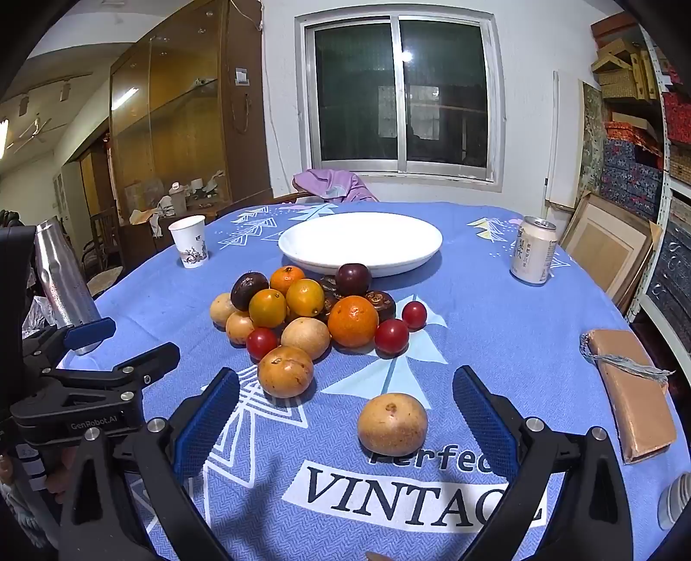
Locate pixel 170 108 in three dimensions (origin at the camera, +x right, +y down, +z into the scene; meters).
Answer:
(-1.032, -1.082, 1.002)

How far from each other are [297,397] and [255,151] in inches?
59.85

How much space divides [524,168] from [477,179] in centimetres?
30.1

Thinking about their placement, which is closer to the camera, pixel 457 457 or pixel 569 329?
pixel 457 457

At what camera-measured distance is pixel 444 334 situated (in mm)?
256

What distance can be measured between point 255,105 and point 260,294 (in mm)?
1504

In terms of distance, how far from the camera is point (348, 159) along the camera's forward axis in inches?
60.05

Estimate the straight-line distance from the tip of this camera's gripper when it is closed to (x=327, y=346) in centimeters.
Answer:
11.1

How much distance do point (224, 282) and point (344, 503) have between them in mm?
341

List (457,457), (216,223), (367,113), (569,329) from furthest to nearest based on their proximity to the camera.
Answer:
(367,113) > (216,223) > (569,329) > (457,457)

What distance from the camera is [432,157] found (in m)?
1.37

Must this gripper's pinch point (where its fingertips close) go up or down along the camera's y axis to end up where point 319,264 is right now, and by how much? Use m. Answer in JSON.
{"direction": "up", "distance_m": 0.072}

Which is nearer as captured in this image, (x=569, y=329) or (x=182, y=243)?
(x=569, y=329)

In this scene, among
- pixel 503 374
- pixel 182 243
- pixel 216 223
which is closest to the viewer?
pixel 503 374

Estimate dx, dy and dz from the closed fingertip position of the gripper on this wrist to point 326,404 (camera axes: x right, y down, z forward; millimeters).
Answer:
(-17, 49, 64)

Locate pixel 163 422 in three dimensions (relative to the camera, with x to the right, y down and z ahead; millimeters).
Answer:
(-58, 40, 62)

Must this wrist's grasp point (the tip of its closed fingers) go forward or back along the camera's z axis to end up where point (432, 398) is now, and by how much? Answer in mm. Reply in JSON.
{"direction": "forward", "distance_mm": 63}

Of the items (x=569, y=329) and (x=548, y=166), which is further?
(x=548, y=166)

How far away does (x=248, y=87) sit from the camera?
3.493 ft

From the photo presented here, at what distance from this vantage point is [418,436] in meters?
0.14

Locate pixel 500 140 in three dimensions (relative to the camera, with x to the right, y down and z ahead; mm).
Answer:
(858, -865, 1124)

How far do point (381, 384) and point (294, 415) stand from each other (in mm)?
74

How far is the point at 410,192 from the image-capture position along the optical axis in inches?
55.39

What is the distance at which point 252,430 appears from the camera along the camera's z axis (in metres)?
0.17

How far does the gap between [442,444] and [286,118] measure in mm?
1682

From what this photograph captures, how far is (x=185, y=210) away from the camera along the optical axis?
1.23 meters

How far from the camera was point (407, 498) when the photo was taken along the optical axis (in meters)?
0.12
